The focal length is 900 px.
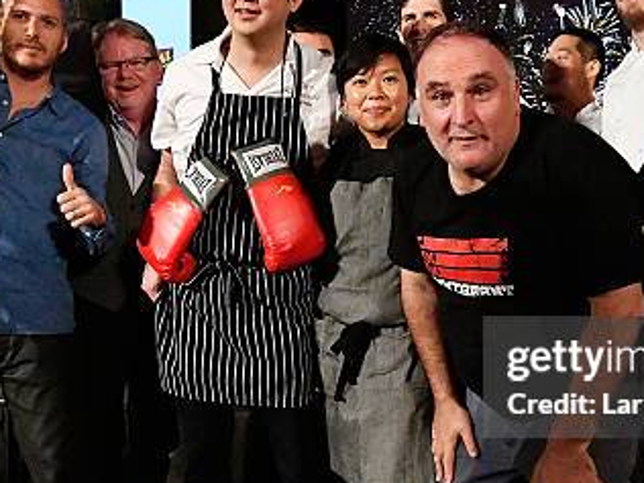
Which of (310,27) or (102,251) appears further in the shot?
(310,27)

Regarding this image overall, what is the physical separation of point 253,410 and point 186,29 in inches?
283

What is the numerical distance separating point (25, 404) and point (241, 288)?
61cm

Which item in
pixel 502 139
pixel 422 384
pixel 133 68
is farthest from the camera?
pixel 133 68

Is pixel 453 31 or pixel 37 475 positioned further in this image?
pixel 37 475

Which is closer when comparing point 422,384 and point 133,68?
point 422,384

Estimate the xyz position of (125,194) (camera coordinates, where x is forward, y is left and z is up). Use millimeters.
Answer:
(2674, 576, 138)

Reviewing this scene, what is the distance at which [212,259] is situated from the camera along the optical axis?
89.9 inches

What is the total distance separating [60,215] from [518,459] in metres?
1.29

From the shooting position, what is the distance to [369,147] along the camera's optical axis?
2.26 metres

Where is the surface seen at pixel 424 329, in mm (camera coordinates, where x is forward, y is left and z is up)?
(1948, -225, -191)

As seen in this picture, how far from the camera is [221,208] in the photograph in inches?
88.9

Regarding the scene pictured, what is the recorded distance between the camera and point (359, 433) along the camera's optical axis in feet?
7.20

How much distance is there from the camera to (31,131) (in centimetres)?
230

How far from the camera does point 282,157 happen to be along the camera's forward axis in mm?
2170

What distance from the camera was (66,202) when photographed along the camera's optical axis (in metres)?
2.18

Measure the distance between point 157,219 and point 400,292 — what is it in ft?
2.02

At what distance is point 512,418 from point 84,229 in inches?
44.6

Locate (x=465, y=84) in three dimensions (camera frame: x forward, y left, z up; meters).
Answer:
(1.67, -0.27, 0.29)

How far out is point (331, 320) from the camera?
227cm

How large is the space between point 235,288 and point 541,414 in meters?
0.84

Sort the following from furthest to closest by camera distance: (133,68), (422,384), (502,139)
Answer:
(133,68), (422,384), (502,139)

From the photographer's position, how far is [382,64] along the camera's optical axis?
219 cm
